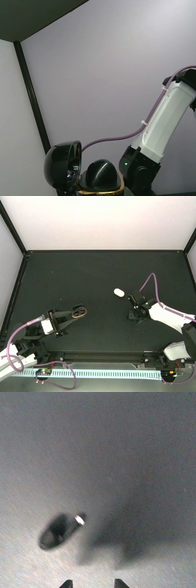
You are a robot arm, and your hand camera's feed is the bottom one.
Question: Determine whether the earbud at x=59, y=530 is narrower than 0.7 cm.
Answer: no

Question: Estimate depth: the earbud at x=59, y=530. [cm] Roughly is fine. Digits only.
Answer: 12

